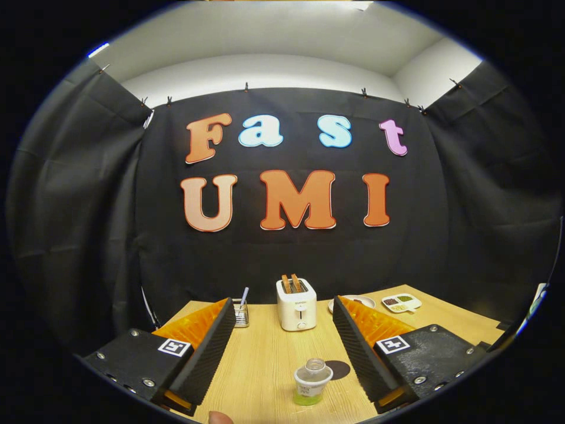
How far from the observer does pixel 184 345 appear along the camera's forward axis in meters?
0.06

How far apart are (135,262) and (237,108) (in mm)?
1118

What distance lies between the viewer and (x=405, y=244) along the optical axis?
2.950 ft

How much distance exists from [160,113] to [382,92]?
174.4 centimetres

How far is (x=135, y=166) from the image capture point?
0.83 meters

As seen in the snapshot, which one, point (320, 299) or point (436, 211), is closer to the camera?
point (320, 299)

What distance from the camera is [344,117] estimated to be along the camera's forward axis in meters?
0.96

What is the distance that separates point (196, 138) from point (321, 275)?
3.368 ft

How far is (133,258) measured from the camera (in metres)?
0.74

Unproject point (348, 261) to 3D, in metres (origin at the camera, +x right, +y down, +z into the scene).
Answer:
(0.314, 0.271, 0.857)

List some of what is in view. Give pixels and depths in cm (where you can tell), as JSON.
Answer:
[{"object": "table", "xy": [261, 360], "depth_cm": 36.0}, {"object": "small bottle", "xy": [311, 381]}, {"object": "dark round coaster", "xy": [339, 369]}]

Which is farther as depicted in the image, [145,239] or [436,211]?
[436,211]

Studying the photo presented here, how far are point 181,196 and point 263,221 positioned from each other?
17.09 inches

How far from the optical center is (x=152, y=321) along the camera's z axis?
0.73 metres

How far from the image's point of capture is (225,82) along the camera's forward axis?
111.3cm

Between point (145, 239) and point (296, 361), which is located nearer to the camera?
point (296, 361)

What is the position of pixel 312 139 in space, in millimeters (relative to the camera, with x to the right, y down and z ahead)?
(155, -433, 927)

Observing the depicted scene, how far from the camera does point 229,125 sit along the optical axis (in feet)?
3.02
